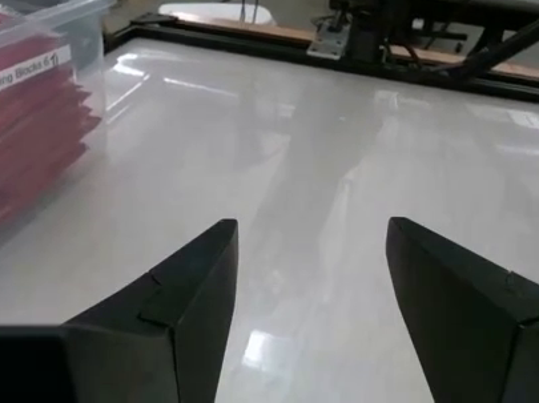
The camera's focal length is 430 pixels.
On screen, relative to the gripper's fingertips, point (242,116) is higher.
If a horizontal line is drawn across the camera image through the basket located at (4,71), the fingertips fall below it.
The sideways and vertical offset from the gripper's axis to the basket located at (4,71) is 0.179 m left and 0.021 m up.
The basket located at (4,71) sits 0.251 m from the gripper's fingertips.
